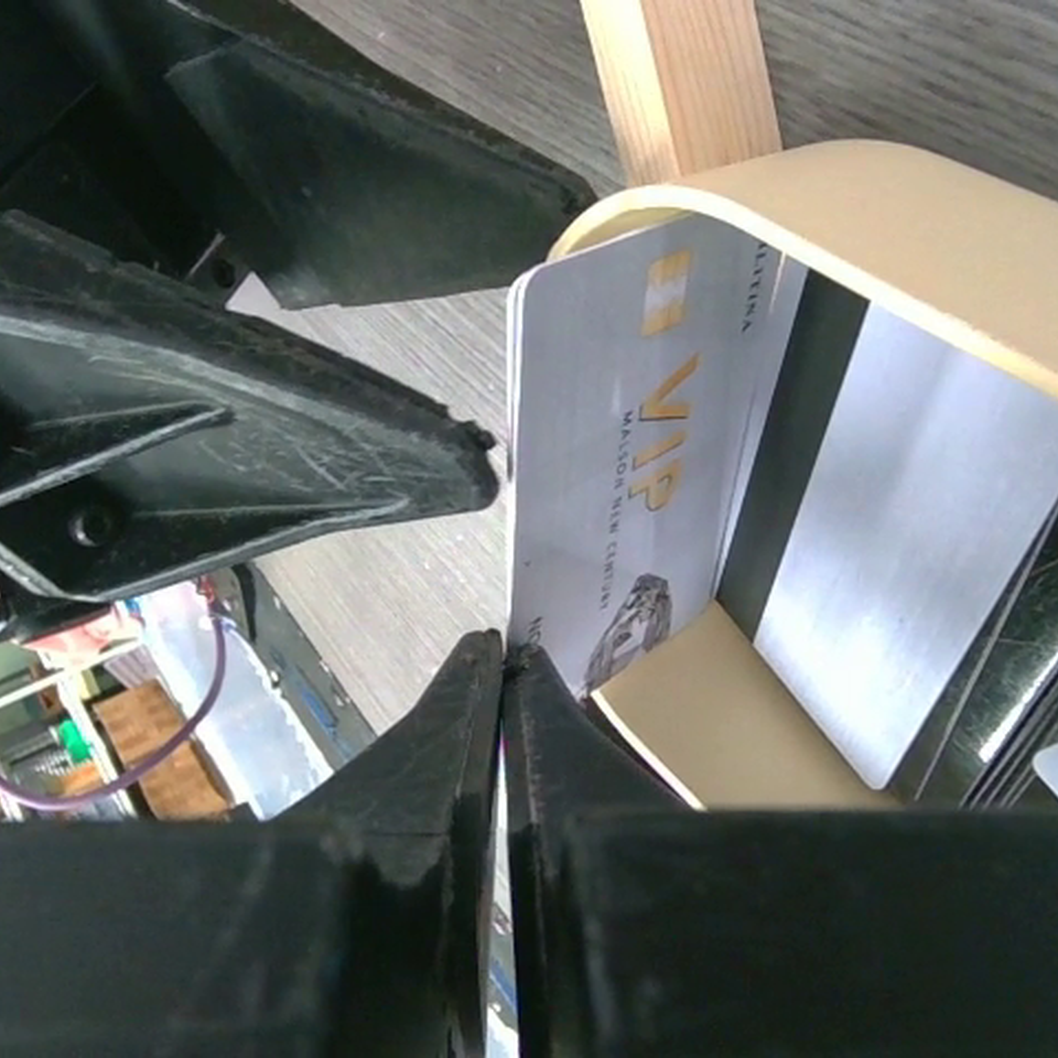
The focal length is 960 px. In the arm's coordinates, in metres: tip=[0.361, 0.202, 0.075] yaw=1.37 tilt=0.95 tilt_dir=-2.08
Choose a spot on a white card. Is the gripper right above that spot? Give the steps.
White card: at (622, 463)
Spot straight below the gripper: (619, 596)
Offset right in the picture ≈ 0.003 m
Offset up in the picture ≈ 0.029 m
Picture right, in the arm's axes = (cos(yaw), sin(yaw)) = (cos(1.37), sin(1.37)) = (0.199, 0.980)
Picture up, in the arm's axes = (-sin(yaw), cos(yaw)) = (-0.980, 0.199)
Move = offset right * picture right + offset up * picture up = 0.003 * (0.199, 0.980) + 0.029 * (-0.980, 0.199) = (-0.028, 0.009) m
New position = tip + move = (0.361, 0.202) + (-0.028, 0.009) = (0.333, 0.211) m
Distance to move = sqrt((-0.028)^2 + 0.009^2) = 0.029 m
Lined up (within 0.02 m)? 0.029 >= 0.02, so no
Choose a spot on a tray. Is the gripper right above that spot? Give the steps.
Tray: at (1008, 265)
Spot straight below the gripper: (619, 596)
Offset right in the picture ≈ 0.044 m
Offset up in the picture ≈ 0.068 m
Picture right, in the arm's axes = (cos(yaw), sin(yaw)) = (cos(1.37), sin(1.37)) = (0.199, 0.980)
Picture up, in the arm's axes = (-sin(yaw), cos(yaw)) = (-0.980, 0.199)
Move = offset right * picture right + offset up * picture up = 0.044 * (0.199, 0.980) + 0.068 * (-0.980, 0.199) = (-0.058, 0.057) m
New position = tip + move = (0.361, 0.202) + (-0.058, 0.057) = (0.303, 0.259) m
Distance to move = sqrt((-0.058)^2 + 0.057^2) = 0.081 m
Lined up (within 0.02 m)? 0.081 >= 0.02, so no
